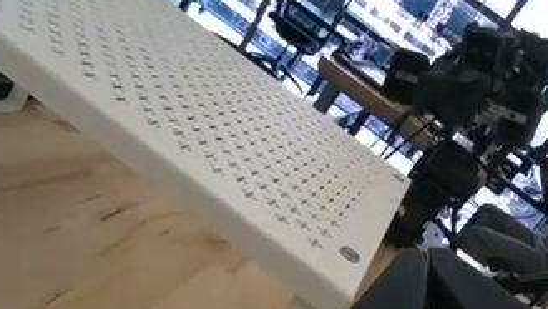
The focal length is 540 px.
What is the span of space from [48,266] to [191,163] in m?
0.198

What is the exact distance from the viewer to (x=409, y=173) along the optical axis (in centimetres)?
72.5

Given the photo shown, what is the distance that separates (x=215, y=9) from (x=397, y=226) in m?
4.096

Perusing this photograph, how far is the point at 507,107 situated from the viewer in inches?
22.30

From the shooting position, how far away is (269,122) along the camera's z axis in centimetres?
32.2

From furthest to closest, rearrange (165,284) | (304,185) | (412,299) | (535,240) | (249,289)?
(535,240), (249,289), (165,284), (304,185), (412,299)

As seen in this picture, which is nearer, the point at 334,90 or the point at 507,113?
the point at 507,113

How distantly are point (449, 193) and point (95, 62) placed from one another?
1.830 ft

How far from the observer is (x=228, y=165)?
0.765 feet

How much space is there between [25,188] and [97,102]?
24.3 centimetres

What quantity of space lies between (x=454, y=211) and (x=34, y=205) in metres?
0.530

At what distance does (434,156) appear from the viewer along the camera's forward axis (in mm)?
707

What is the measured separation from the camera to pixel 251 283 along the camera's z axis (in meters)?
0.472

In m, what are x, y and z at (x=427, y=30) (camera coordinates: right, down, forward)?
(1.258, -1.016, 4.310)

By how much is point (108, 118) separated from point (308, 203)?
88 mm

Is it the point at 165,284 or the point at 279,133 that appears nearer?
the point at 279,133

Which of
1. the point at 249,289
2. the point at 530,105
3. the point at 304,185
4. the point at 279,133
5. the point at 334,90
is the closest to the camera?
the point at 304,185

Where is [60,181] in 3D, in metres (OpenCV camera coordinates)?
(-0.164, 0.023, 0.460)

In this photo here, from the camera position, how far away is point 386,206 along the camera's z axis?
0.307m

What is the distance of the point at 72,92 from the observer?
0.216 meters

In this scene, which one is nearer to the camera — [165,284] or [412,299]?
[412,299]

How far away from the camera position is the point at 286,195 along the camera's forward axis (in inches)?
9.50

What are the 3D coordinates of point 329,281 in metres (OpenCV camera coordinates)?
(0.020, 0.046, 0.191)
